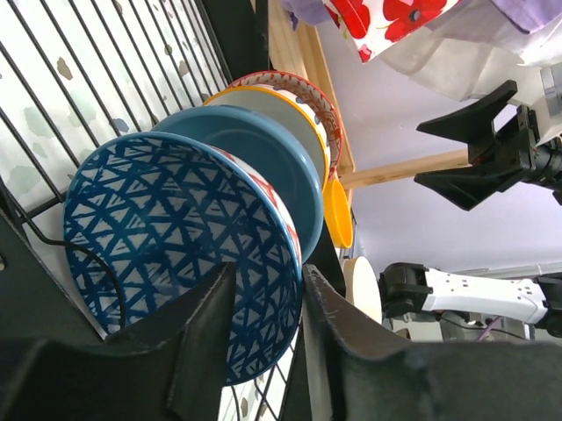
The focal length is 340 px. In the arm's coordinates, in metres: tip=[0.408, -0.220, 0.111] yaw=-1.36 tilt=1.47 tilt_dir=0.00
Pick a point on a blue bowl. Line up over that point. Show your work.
Blue bowl: at (161, 205)
Going straight down, the gripper lands at: (155, 287)
Error right in the picture ≈ -0.022 m
Error up in the picture ≈ 0.033 m
Picture right, in the arm's axes = (cos(yaw), sin(yaw)) = (cos(-1.36), sin(-1.36)) = (0.209, -0.978)
Picture up, in the arm's axes = (-sin(yaw), cos(yaw)) = (0.978, 0.209)
Move = error right × picture right + error up × picture up = -0.022 × (0.209, -0.978) + 0.033 × (0.978, 0.209) = (0.028, 0.028) m
Target = tip + move = (0.408, -0.220) + (0.028, 0.028) = (0.436, -0.192) m
Distance to move = √(0.028² + 0.028²) = 0.040 m
Already lined up (within 0.02 m)? 0.040 ≥ 0.02, so no
